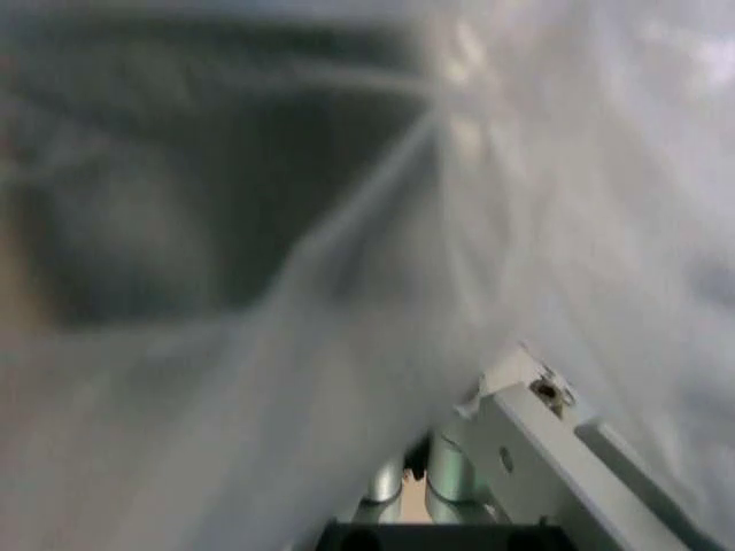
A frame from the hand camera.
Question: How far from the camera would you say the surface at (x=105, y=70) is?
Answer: Approximately 4.1 inches.

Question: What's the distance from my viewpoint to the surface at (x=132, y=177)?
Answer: Approximately 4.2 inches.

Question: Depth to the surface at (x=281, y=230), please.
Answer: Approximately 4.5 inches.

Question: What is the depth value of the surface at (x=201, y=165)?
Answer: Approximately 4.3 inches.

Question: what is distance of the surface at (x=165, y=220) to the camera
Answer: Approximately 4.2 inches.

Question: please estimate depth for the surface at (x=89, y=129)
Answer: Approximately 4.1 inches.

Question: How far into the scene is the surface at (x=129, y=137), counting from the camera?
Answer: Approximately 4.2 inches.

